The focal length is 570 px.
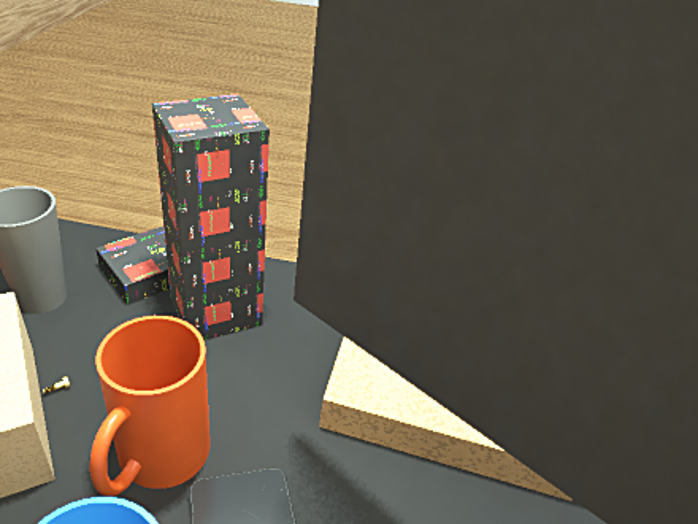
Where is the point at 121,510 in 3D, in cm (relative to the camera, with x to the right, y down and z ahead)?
(-12.5, 13.6, 30.1)

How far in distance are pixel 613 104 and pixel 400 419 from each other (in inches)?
11.54

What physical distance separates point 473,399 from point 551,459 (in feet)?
0.149

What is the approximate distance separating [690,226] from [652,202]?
0.046 ft

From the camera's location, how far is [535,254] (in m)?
0.251

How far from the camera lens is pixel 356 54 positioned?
0.267 m

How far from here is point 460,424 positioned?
442mm

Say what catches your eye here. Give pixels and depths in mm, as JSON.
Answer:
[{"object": "cup", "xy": [26, 245], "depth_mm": 466}, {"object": "box", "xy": [137, 264], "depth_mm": 556}]

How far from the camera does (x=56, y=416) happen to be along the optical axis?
1.433 ft

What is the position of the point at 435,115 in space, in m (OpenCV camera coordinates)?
(0.036, -0.063, 0.254)

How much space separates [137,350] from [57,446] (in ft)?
0.347

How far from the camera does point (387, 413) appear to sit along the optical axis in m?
0.441

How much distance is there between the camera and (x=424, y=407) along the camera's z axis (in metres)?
0.451

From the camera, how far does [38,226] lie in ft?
1.523

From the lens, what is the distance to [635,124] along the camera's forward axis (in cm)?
20.6
